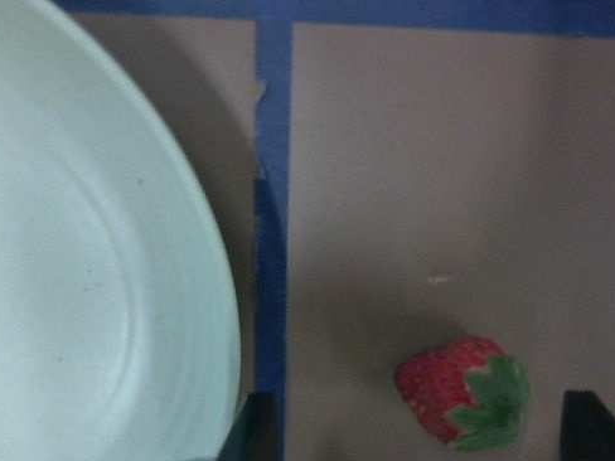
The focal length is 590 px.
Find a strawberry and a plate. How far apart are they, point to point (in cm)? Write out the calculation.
Strawberry: pixel (465, 389), depth ≈ 15.6 cm
Plate: pixel (102, 341), depth ≈ 17.5 cm
Difference across the image ≈ 10.5 cm
Depth difference = 17.5 - 15.6 = 1.9 cm
Straight-line distance = √(difference across the image² + depth difference²) = √(10.5² + 1.9²) = 10.7 cm
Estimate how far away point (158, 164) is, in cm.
15.1
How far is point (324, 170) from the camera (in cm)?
16.5
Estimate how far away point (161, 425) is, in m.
0.177
